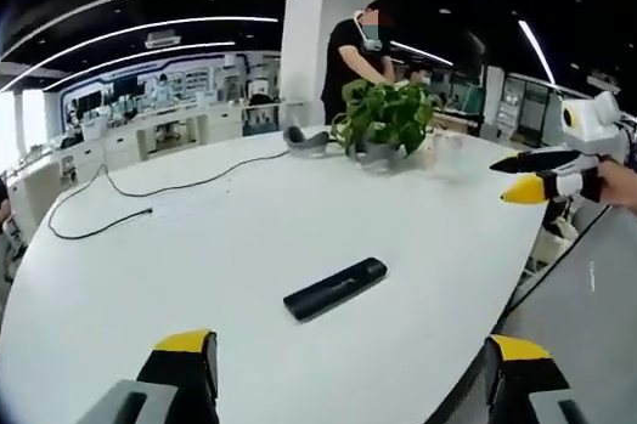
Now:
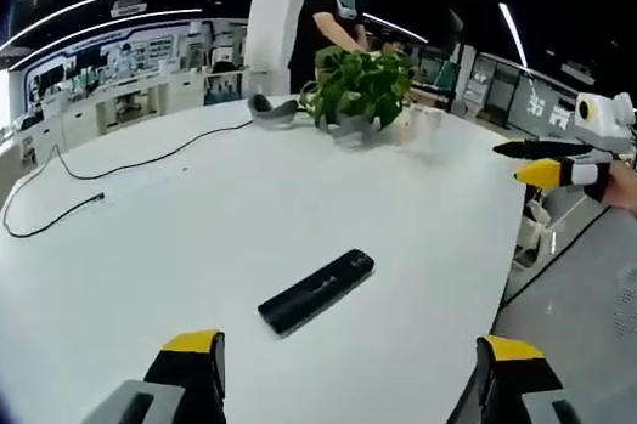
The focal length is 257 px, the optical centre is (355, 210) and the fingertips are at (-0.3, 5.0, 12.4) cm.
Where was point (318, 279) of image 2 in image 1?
[337, 279]
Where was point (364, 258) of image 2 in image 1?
[378, 264]
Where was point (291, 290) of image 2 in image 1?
[312, 287]
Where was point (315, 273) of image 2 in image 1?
[334, 275]
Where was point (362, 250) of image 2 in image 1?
[378, 259]
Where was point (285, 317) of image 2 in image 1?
[306, 307]
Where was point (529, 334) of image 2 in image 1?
[535, 333]
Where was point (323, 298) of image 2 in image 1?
[341, 294]
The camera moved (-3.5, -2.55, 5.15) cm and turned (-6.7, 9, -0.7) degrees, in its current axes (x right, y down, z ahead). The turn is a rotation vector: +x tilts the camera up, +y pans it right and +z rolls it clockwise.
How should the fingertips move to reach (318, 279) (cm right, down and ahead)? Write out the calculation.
Match in image 1: (337, 279)
Lens distortion: small
Without the rotation = (337, 279) rotated by (6.7, -9, 0.7) degrees = (296, 248)
Parallax in y = 248 − 279 = -31 px
Pixels from centre = 248 − 210 = 38 px
Depth = (focal length × move down − pixels from centre × move ahead) ÷ parallax = (257 × (-2.55) − 38 × 5.15) ÷ (-31) = (-655.35 − 195.7) ÷ (-31) = -851.05 ÷ (-31) = 27.5 cm
Right of the camera ≈ -4.1 cm
Down from the camera ≈ 7.6 cm
Offset = (right, down, depth) − fingertips = (-4.1, 7.6, 27.5) − (-0.3, 5.0, 12.4) = (-3.8, 2.6, 15.1) cm
If I closed now, would that point be between the fingertips? no
